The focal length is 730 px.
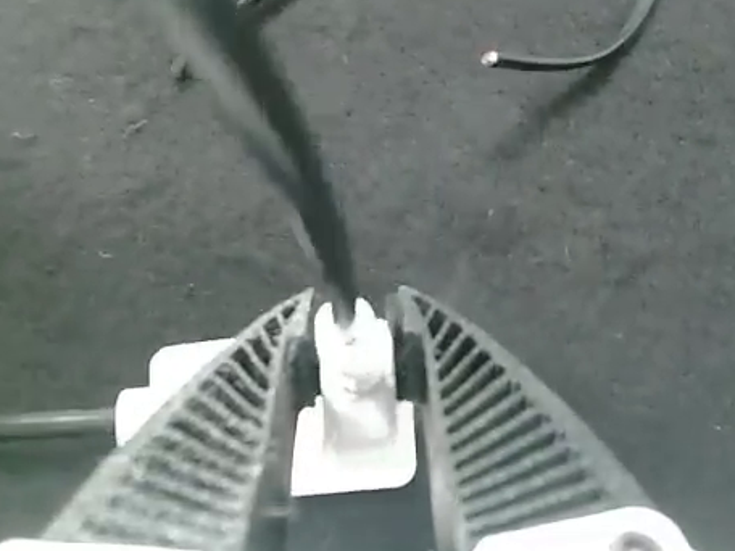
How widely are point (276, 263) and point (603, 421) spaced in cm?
8.0

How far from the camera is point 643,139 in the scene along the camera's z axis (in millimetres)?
181

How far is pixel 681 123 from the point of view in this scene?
0.598 ft

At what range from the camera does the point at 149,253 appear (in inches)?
6.72

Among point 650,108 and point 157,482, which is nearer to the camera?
point 157,482

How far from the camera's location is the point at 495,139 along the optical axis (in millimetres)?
181

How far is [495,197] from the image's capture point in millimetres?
175

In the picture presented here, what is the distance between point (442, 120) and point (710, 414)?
92 mm

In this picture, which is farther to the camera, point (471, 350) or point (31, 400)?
point (31, 400)

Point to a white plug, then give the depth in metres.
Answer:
[353, 413], 0.126 metres

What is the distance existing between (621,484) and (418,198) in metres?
0.100

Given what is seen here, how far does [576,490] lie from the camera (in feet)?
0.286

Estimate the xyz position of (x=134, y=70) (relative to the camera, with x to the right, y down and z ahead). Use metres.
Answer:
(-0.059, -0.052, 0.187)

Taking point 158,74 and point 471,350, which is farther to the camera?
point 158,74

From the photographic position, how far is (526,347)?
0.163 meters

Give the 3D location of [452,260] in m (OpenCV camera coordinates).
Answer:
(0.020, -0.004, 0.170)

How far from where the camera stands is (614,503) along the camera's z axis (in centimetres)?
8.4

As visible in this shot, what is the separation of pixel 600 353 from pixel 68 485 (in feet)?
0.375
